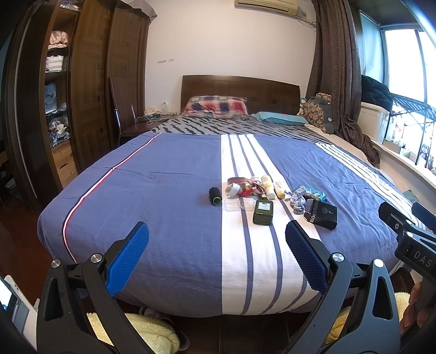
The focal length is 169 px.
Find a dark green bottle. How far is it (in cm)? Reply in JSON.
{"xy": [263, 211], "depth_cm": 33.0}
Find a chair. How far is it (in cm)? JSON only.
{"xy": [123, 114], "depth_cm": 144.6}
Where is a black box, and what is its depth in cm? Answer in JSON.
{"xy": [321, 214], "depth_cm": 31.6}
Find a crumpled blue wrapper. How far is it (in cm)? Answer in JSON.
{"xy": [311, 193], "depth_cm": 40.8}
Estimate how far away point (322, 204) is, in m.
0.348
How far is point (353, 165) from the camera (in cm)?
69.2
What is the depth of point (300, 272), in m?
0.240
